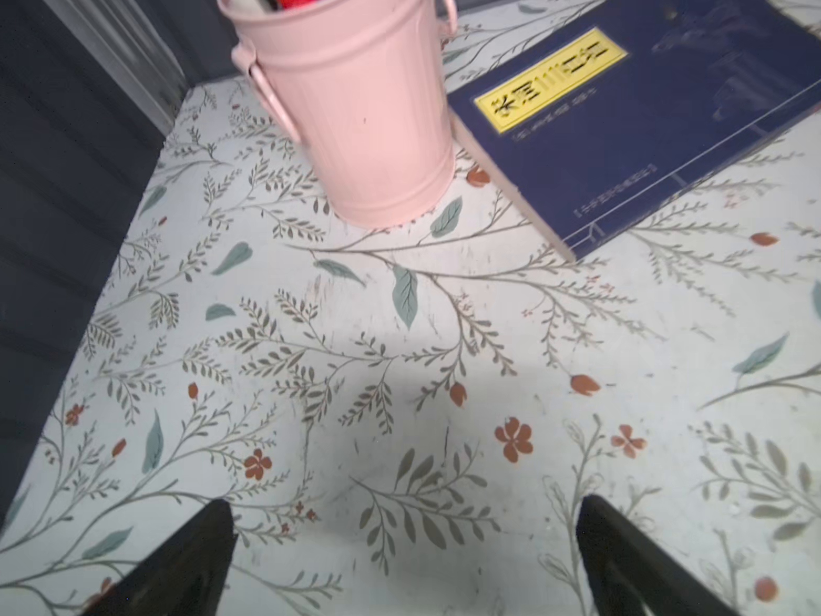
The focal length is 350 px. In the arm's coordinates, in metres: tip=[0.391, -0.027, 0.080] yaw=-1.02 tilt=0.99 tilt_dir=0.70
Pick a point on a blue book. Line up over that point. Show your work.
Blue book: pixel (660, 87)
Where the gripper would land: (436, 517)
Error right in the image ≈ 0.141 m
Error up in the image ≈ 0.200 m
Image right, in the arm's axes = (cos(yaw), sin(yaw)) = (cos(-1.02), sin(-1.02)) = (0.523, -0.852)
Image up, in the arm's axes = (-sin(yaw), cos(yaw)) = (0.852, 0.523)
Move = error right * image right + error up * image up = 0.141 * (0.523, -0.852) + 0.200 * (0.852, 0.523) = (0.244, -0.016) m
Target = tip + move = (0.391, -0.027) + (0.244, -0.016) = (0.635, -0.043) m
Distance to move = sqrt(0.244^2 + (-0.016)^2) = 0.245 m
Already lined up (within 0.02 m)? 0.245 >= 0.02, so no
